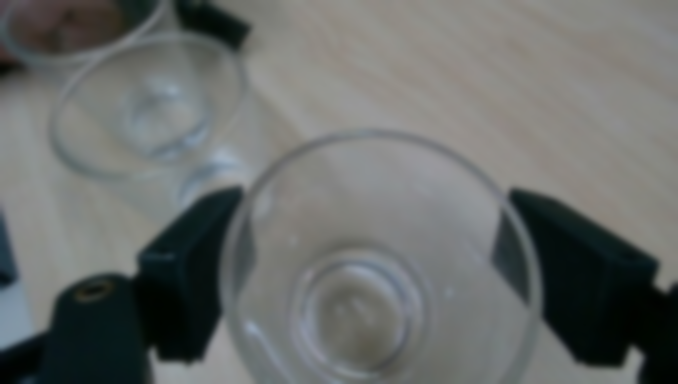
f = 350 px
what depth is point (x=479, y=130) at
8.8 in
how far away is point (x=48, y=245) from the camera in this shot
7.7 in
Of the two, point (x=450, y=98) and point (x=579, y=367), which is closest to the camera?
point (x=579, y=367)
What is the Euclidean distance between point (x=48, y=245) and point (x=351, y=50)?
9.2 in
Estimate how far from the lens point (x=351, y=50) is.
10.5 in
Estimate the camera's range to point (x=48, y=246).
7.6 in
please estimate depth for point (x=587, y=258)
2.7 in
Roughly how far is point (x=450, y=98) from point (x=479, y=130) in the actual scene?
1.2 in
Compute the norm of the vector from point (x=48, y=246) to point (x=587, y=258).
9.7 in
